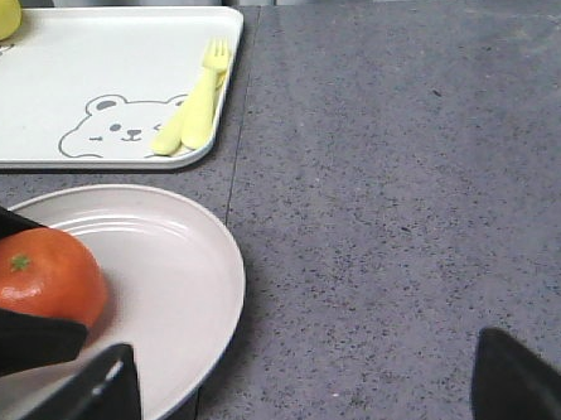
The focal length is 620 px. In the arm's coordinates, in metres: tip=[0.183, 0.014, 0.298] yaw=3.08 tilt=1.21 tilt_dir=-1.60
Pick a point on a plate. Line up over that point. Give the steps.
Plate: at (169, 259)
Spot straight below the gripper: below the picture
Error right in the picture ≈ -0.106 m
Error up in the picture ≈ 0.212 m
Picture right, in the arm's axes = (cos(yaw), sin(yaw)) = (cos(3.08), sin(3.08)) = (-0.998, 0.062)
Picture up, in the arm's axes = (-sin(yaw), cos(yaw)) = (-0.062, -0.998)
Move = error right * picture right + error up * picture up = -0.106 * (-0.998, 0.062) + 0.212 * (-0.062, -0.998) = (0.093, -0.218) m
Target = tip + move = (0.183, 0.014) + (0.093, -0.218) = (0.276, -0.204) m
Distance to move = sqrt(0.093^2 + (-0.218)^2) = 0.237 m
Lined up to begin with (within 0.02 m)? 0.237 >= 0.02, so no
